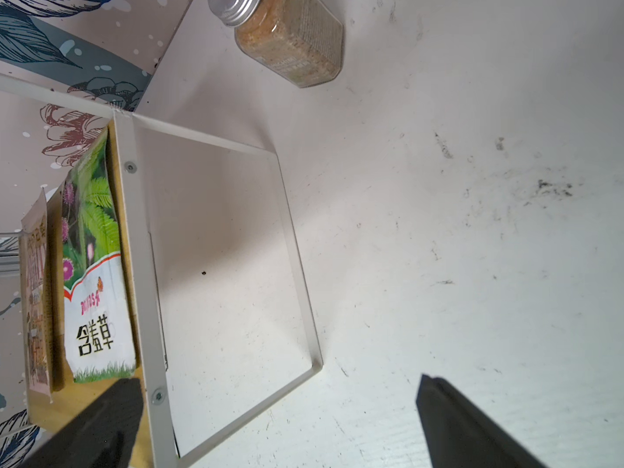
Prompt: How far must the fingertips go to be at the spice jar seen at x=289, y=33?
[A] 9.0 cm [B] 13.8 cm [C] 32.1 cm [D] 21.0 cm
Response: [D] 21.0 cm

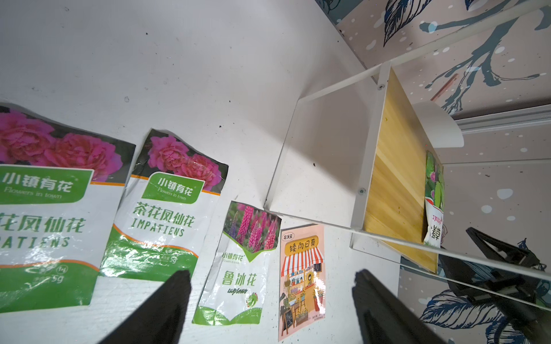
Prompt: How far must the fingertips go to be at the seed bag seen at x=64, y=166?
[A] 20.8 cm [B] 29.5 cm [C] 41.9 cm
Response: [A] 20.8 cm

